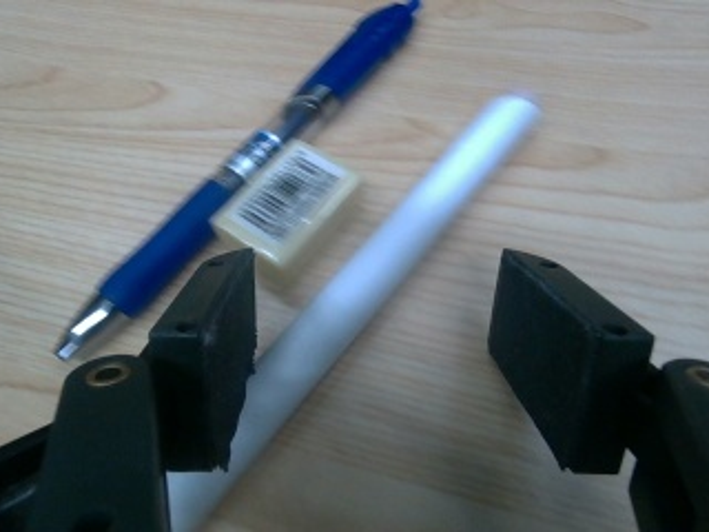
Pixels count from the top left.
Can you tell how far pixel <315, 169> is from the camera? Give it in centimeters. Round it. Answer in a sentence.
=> The distance between the camera and pixel <315, 169> comes out to 12 cm.
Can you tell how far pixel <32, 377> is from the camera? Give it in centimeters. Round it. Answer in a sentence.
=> The distance between the camera and pixel <32, 377> comes out to 11 cm.
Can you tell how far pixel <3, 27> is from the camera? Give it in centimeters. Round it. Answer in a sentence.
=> The distance between the camera and pixel <3, 27> comes out to 17 cm.
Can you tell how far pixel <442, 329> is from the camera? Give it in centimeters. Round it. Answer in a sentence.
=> The distance between the camera and pixel <442, 329> comes out to 11 cm.
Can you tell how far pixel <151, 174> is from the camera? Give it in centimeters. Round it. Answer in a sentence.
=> The distance between the camera and pixel <151, 174> comes out to 14 cm.
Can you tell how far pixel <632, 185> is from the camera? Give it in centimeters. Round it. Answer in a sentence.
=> The distance between the camera and pixel <632, 185> comes out to 13 cm.
